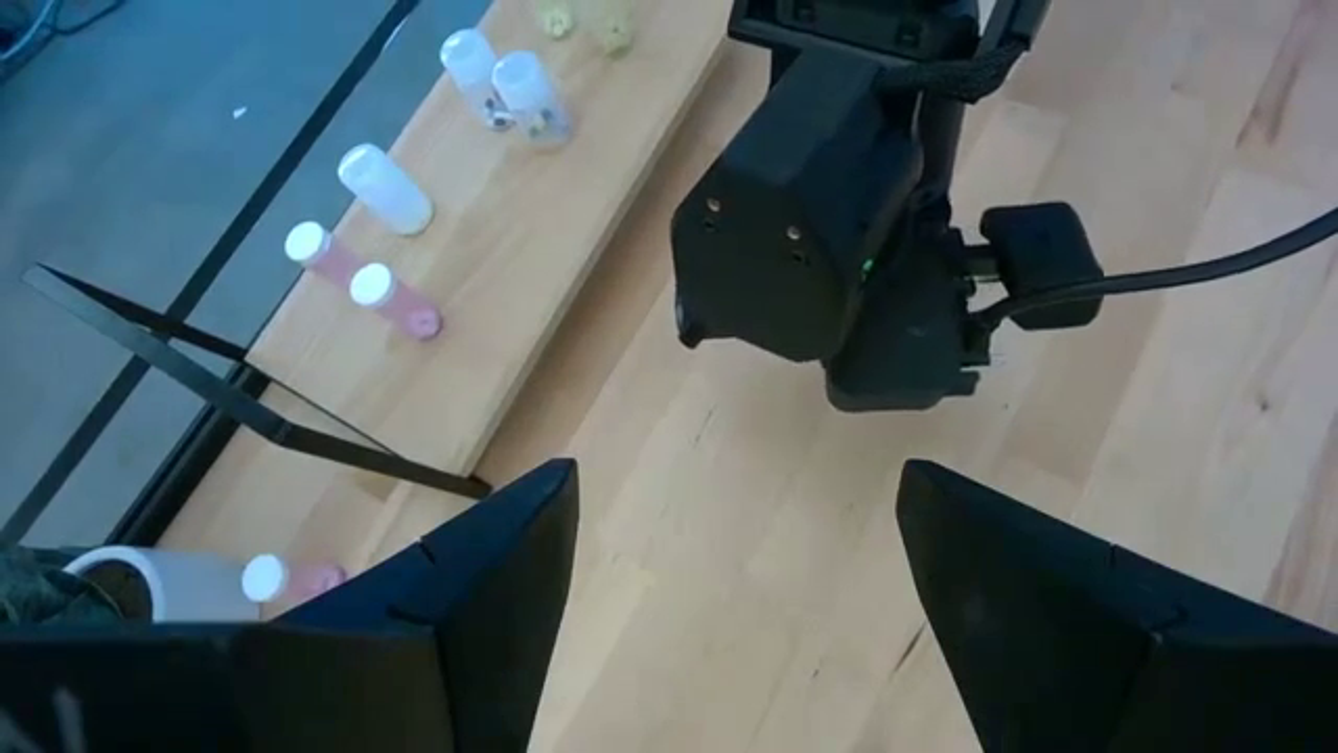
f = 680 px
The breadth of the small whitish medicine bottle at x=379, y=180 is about 0.033 metres.
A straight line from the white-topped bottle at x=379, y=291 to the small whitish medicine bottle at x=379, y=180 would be 0.090 metres long.
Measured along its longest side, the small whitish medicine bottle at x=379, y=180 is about 0.065 metres.
